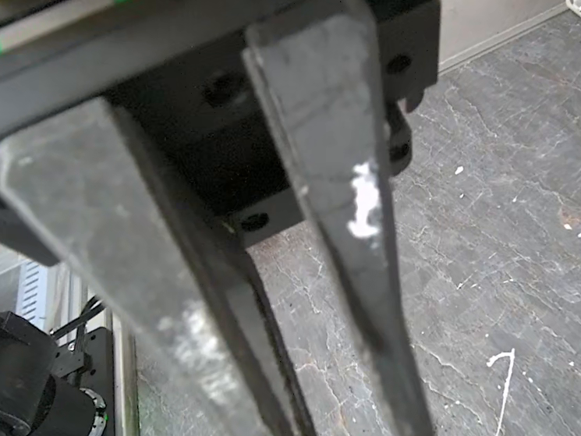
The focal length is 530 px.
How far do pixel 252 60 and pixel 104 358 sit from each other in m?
0.528

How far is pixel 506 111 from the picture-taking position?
0.559 m

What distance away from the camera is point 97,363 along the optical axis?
563mm

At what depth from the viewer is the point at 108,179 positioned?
90 millimetres

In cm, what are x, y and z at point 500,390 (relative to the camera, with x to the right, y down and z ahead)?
(16.6, 12.9, 38.5)

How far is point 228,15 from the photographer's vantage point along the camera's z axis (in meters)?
0.091

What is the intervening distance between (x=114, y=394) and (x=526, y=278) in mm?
402

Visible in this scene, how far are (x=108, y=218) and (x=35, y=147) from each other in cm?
1.4

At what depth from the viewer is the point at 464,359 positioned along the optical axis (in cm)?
41.3

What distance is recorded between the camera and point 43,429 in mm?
473

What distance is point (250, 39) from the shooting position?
9.1 centimetres

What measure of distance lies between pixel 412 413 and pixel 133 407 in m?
0.497

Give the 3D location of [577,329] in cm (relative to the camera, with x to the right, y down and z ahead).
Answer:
(23.3, 8.5, 38.5)

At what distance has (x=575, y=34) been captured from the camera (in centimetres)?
58.7

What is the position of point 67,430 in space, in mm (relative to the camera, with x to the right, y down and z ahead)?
(-185, 173, 487)

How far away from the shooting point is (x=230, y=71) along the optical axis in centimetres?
9.7
